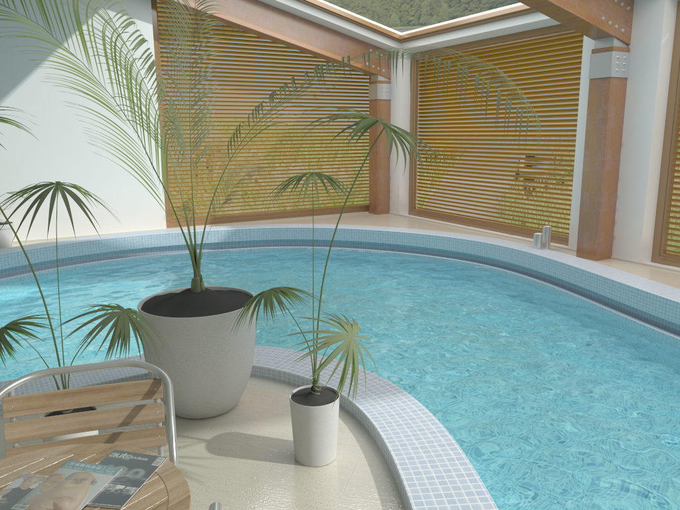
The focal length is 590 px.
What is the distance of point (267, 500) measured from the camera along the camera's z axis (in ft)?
8.52

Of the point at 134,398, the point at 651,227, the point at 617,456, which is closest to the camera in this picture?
the point at 134,398

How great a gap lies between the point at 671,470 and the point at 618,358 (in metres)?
1.71

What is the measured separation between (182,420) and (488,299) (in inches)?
165

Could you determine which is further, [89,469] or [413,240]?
[413,240]

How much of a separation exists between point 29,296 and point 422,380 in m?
4.90

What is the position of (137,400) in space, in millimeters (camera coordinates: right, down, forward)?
(-764, 546, 2217)

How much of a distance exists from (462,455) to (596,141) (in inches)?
217

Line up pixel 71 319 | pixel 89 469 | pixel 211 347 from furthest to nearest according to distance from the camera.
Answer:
pixel 211 347
pixel 71 319
pixel 89 469

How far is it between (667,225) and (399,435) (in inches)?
220

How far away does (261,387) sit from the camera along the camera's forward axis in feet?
12.3

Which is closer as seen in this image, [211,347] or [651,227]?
[211,347]

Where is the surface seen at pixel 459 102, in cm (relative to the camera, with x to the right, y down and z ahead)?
(209, -266, 1026)

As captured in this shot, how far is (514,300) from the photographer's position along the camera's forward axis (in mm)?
6548

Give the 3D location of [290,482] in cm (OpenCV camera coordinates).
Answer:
(-23, 105, 273)

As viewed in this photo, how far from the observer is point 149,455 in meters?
1.61

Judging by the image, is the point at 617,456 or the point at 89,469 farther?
the point at 617,456

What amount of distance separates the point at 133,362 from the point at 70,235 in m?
7.76

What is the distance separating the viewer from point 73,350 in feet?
16.9

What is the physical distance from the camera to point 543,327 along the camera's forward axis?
564cm

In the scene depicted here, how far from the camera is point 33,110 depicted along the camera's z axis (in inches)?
341

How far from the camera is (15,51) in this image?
27.6ft

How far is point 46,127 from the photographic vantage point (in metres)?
8.77
